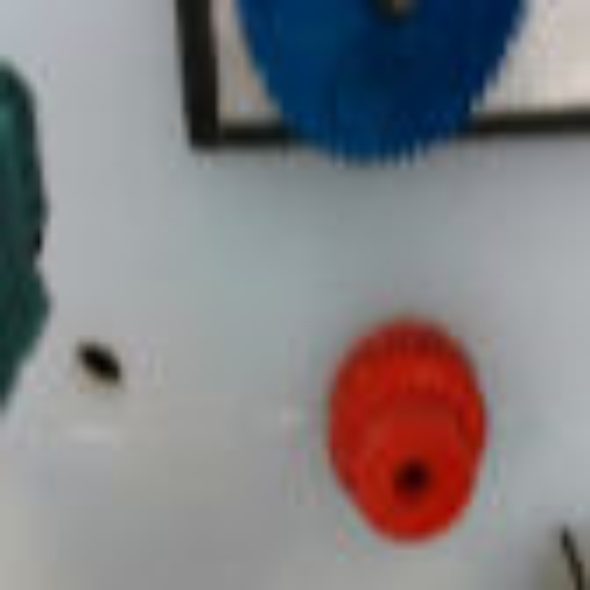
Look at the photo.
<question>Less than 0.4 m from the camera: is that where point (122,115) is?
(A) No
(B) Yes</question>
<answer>B</answer>
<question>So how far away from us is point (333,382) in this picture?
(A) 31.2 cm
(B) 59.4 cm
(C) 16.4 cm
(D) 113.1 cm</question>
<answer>A</answer>
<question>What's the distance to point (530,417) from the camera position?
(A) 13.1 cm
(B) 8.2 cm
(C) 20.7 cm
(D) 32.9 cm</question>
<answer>D</answer>
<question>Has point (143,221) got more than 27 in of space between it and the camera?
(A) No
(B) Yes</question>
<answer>A</answer>
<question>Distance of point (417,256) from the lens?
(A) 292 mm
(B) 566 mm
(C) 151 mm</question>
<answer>A</answer>
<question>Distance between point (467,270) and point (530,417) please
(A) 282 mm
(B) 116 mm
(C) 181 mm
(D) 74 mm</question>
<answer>B</answer>
